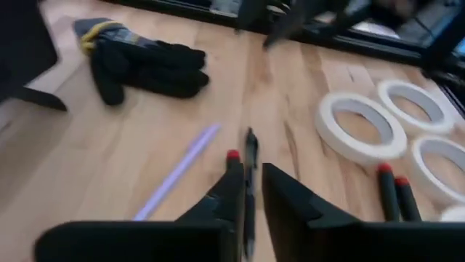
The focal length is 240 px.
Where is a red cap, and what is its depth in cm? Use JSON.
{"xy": [401, 180], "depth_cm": 25.3}
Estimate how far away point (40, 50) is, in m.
0.17
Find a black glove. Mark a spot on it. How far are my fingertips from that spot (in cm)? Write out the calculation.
Where the fingertips would meet: at (256, 174), depth ~ 11.0 cm
Black glove: at (157, 66), depth ~ 29.1 cm
Forward = object depth - fingertip depth = 29.1 - 11.0 = 18.1 cm
Right of the fingertips ~ -10.6 cm
Down from the fingertips ~ -10.2 cm
Straight-line distance = sqrt(forward**2 + right**2 + down**2) = sqrt(18.1**2 + (-10.6)**2 + (-10.2)**2) = 23.3 cm
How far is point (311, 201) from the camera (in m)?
0.07
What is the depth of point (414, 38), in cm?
47.7
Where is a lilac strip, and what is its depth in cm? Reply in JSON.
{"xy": [207, 135], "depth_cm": 26.4}
